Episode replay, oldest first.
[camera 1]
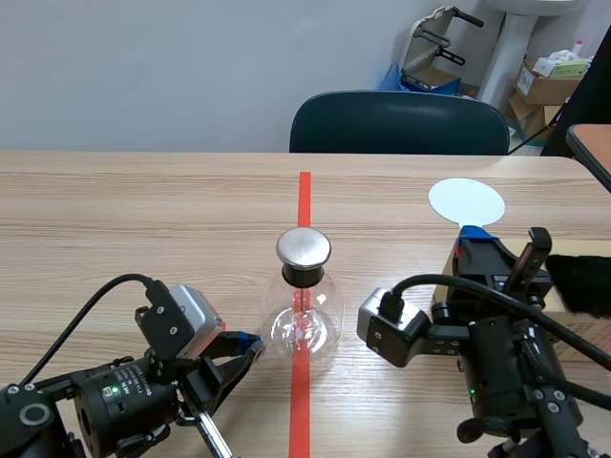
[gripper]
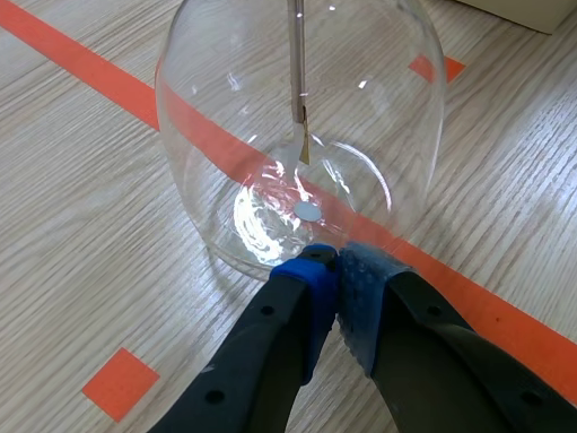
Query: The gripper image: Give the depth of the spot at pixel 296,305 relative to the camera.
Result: 0.093 metres.
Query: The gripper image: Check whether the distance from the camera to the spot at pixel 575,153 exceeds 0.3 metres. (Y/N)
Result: N.
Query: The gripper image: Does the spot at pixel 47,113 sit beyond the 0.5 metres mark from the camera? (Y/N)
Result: N.
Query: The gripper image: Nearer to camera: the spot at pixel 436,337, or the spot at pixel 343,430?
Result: The spot at pixel 436,337.
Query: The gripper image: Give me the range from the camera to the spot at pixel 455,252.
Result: 0.173 metres.
